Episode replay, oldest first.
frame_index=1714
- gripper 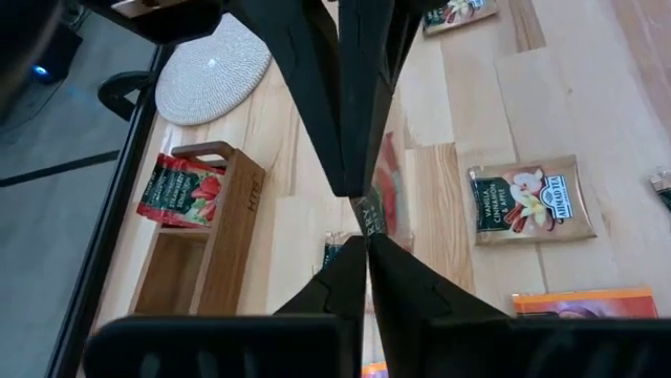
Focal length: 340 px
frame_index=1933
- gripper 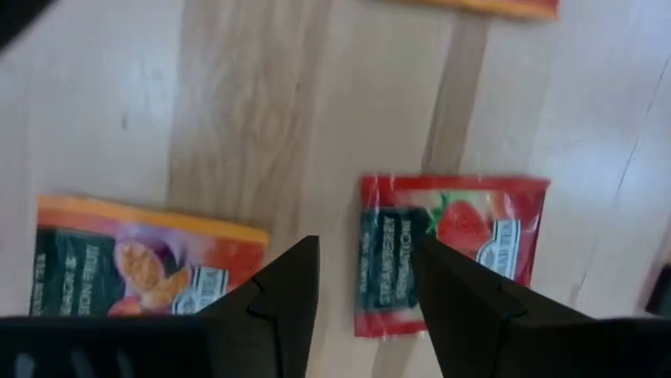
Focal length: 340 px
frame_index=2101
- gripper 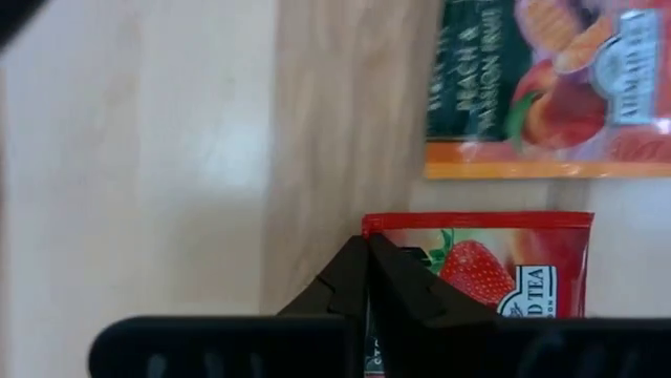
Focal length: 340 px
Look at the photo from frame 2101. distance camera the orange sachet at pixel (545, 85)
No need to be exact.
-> 0.1 m
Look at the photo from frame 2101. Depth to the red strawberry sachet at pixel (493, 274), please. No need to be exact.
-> 0.1 m
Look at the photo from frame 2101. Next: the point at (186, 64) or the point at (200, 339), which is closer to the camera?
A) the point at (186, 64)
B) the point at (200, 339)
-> B
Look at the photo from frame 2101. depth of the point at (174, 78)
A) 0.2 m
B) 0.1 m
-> B
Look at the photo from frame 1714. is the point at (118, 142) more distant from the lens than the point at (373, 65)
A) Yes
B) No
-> A
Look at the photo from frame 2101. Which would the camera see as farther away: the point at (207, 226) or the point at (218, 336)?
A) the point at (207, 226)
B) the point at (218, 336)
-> A
